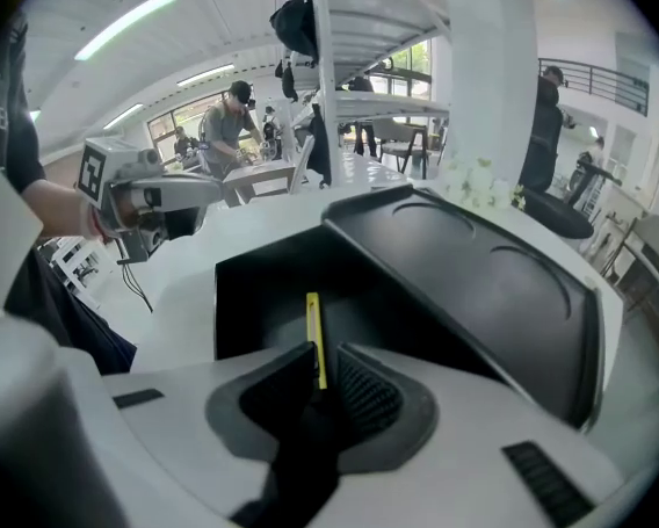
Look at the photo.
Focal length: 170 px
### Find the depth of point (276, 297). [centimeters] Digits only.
18.5

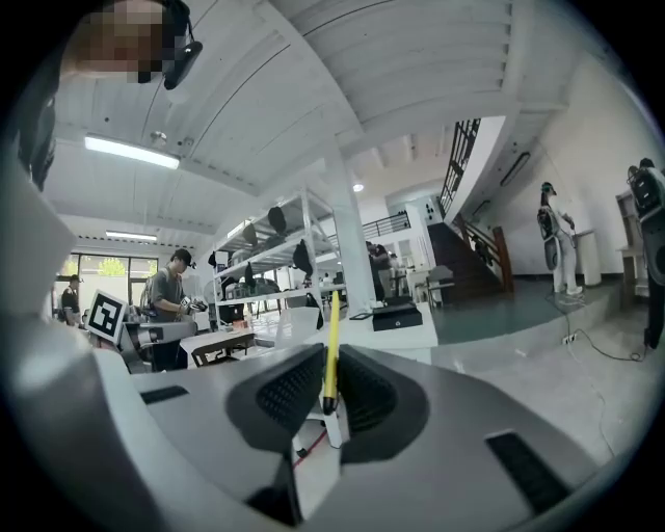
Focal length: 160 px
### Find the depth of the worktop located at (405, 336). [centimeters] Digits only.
57.1

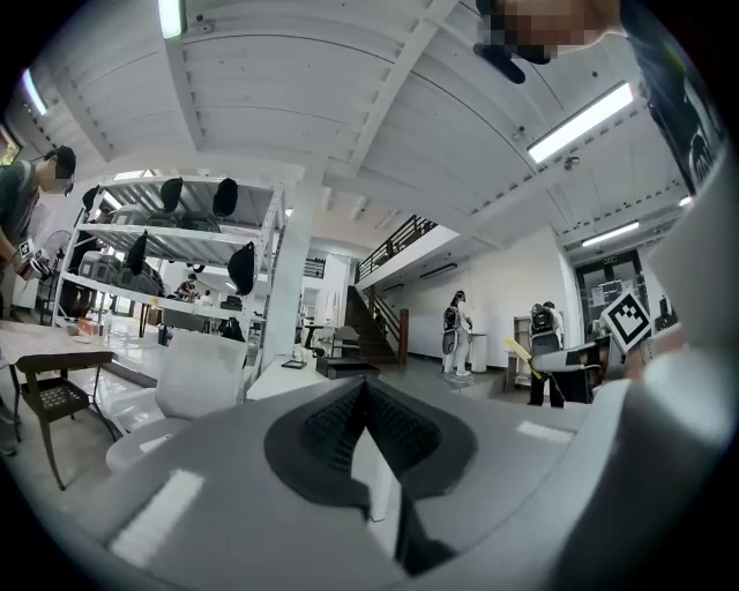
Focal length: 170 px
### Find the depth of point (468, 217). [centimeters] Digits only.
253.4

